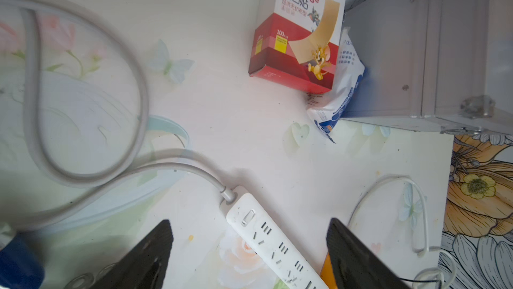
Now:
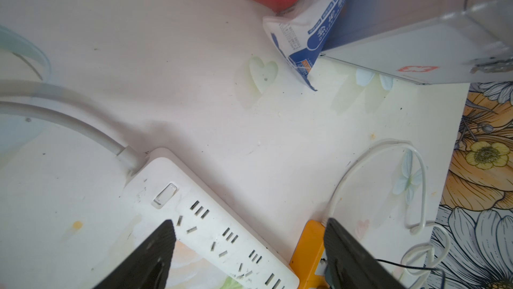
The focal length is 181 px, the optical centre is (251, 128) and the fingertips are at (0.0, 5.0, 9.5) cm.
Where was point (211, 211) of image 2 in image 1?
[272, 229]
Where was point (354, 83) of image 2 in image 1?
[361, 134]
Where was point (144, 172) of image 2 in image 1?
[238, 202]
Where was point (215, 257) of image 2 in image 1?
[273, 263]
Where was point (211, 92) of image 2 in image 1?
[269, 148]
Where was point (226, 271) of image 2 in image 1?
[280, 275]
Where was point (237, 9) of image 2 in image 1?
[285, 94]
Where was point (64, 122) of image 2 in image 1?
[192, 171]
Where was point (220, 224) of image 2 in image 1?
[278, 239]
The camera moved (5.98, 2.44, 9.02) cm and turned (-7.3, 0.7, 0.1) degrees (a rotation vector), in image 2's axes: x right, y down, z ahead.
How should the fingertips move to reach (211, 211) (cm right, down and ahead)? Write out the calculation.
In image 1: (272, 229)
Lens distortion: small
Corrected for the turn = (272, 229) rotated by (7.3, -0.7, -0.1) degrees = (269, 200)
Parallax in x = 269 - 211 = 58 px
Pixels from centre = 269 - 251 = 18 px
Depth = (focal length * move right - pixels from centre * move ahead) / parallax = (181 * 5.98 - 18 * 9.02) / 58 = (1082.38 - 162.36) / 58 = 920.02 / 58 = 15.9 cm
Right of the camera: about -3.5 cm
Down from the camera: about 6.8 cm
From the fingertips = (right, down, depth) - fingertips = (-3.5, 6.8, 15.9) - (0.0, 5.0, 9.5) = (-3.5, 1.8, 6.4) cm
Would closing now pinch that exact spot? no
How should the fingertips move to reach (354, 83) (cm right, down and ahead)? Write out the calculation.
In image 1: (361, 134)
Lens distortion: small, but non-square pixels can throw off triangulation
Depth by eye: about 24.7 cm
Right of the camera: about 14.1 cm
Down from the camera: about -5.7 cm
From the fingertips = (right, down, depth) - fingertips = (14.1, -5.7, 24.7) - (0.0, 5.0, 9.5) = (14.1, -10.7, 15.2) cm
Would closing now pinch that exact spot? no
